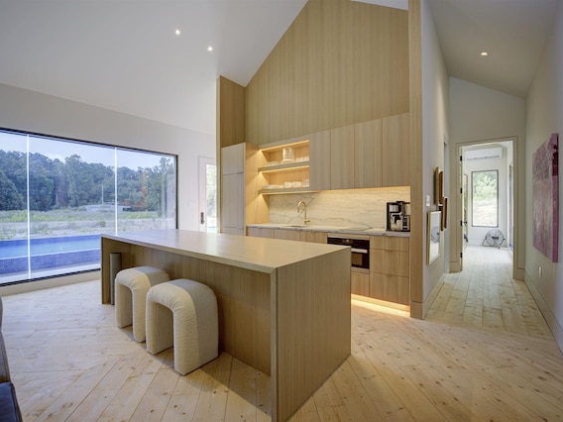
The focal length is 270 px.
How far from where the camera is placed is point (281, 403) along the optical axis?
1416 mm

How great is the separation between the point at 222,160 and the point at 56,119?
2414 millimetres

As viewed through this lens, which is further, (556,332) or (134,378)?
(556,332)

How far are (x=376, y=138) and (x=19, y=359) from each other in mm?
3886

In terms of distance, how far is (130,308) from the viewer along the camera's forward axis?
105 inches

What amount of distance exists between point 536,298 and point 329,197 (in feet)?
9.20

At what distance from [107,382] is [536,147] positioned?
4.87m

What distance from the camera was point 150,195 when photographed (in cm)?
549

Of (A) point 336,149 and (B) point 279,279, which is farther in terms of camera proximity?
(A) point 336,149

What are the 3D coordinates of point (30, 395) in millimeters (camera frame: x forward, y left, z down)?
(1694, 1540, 1135)

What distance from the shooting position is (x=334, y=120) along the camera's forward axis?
3.98 m

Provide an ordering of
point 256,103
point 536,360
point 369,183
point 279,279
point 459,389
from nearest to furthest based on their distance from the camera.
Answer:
point 279,279, point 459,389, point 536,360, point 369,183, point 256,103

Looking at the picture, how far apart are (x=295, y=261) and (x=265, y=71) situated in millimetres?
4421

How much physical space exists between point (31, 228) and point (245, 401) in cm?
425

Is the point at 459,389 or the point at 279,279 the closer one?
the point at 279,279

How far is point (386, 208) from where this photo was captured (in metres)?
3.48

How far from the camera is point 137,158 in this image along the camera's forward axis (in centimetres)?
522

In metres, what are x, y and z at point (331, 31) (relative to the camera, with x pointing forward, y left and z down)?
(4.00, -0.75, -2.67)

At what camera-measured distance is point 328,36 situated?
4.04m

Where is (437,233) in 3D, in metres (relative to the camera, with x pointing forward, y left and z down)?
(3.50, -2.05, 0.29)

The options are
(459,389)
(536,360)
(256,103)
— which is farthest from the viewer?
(256,103)

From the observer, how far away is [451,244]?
4.91 m

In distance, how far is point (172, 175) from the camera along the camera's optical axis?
5.73 metres
